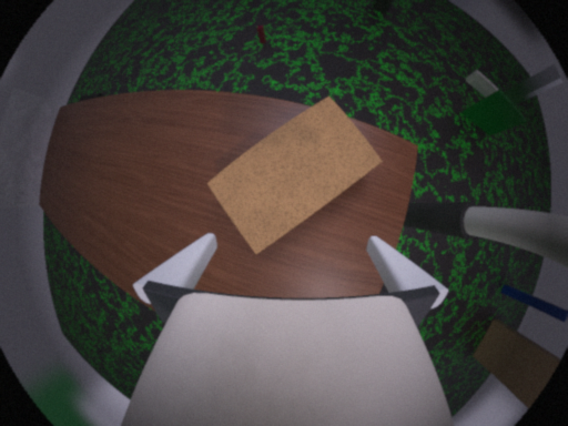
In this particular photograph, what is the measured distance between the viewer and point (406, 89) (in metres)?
1.194

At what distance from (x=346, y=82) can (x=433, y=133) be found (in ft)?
2.733

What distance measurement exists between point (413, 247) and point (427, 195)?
1.374 feet

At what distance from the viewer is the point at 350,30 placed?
1201 mm

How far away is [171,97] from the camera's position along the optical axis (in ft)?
1.218

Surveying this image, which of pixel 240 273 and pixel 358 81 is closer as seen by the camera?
pixel 240 273

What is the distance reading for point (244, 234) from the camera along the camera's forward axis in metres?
0.288

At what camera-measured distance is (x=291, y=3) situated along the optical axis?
122.2cm

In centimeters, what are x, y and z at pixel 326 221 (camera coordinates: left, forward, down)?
(-7.9, 35.6, 1.5)

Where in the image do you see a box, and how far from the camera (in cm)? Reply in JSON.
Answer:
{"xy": [293, 173], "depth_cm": 28.0}

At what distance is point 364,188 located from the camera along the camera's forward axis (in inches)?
13.74

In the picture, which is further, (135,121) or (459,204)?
(135,121)

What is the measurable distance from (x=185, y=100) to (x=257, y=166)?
0.290 m

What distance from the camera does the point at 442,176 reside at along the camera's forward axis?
47.32 inches

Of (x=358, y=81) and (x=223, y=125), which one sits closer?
(x=223, y=125)

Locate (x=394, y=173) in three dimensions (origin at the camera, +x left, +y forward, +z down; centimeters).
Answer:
(-22.2, 34.3, -7.9)

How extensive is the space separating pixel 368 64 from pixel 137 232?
1.887m

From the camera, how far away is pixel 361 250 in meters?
0.353
